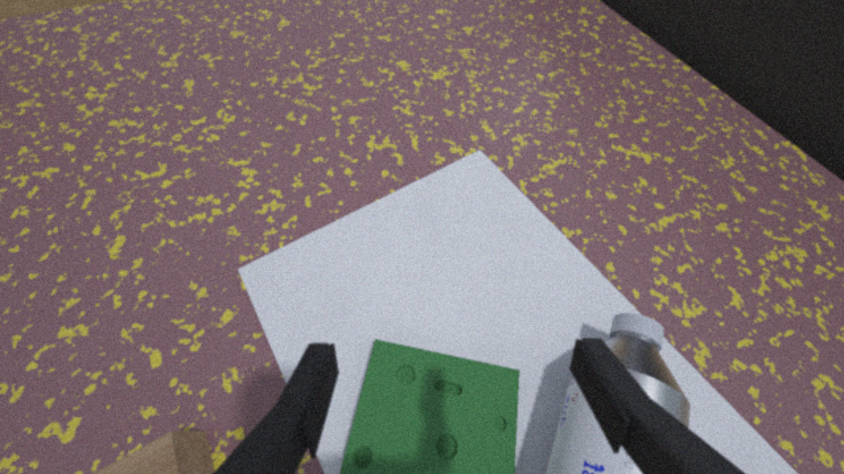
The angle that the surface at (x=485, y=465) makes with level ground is 0°.
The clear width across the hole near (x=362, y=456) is 12 mm.
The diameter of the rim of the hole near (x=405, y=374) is 13 mm.
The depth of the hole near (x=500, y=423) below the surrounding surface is 3 mm.
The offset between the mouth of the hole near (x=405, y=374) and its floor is 4 mm.
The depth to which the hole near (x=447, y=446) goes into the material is 5 mm.
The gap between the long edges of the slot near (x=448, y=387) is 7 mm.
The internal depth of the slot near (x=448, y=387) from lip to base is 4 mm.
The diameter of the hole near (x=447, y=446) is 14 mm.
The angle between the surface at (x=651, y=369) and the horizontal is 33°.
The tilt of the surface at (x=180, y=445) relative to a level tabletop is 90°.
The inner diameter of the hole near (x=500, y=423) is 8 mm.
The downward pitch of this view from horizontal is 60°.
